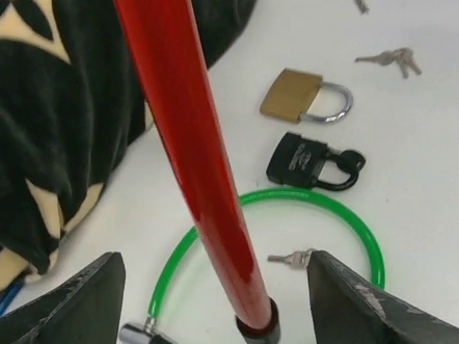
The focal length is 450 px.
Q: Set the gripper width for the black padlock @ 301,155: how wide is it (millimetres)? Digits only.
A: 49
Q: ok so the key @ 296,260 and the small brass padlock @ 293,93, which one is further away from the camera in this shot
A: small brass padlock
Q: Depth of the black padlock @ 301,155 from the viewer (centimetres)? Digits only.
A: 46.3
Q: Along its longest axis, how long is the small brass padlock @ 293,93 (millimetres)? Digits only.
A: 99
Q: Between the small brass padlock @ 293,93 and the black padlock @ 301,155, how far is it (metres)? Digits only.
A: 0.100
